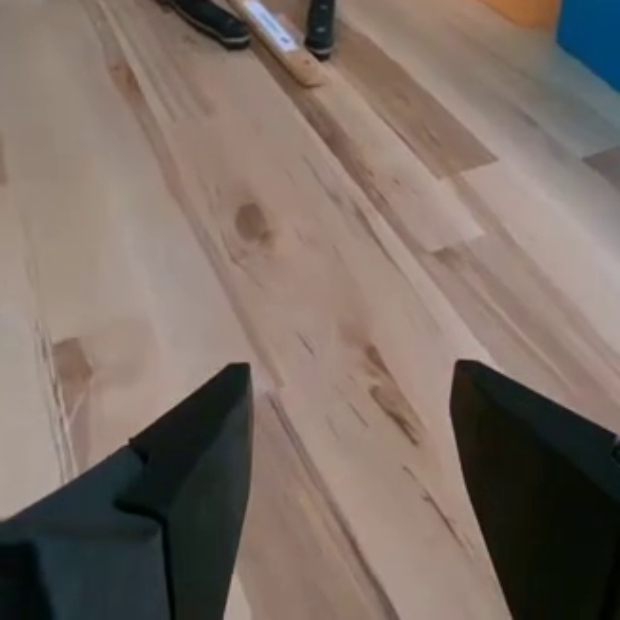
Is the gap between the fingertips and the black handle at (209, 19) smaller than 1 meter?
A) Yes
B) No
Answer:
A) Yes
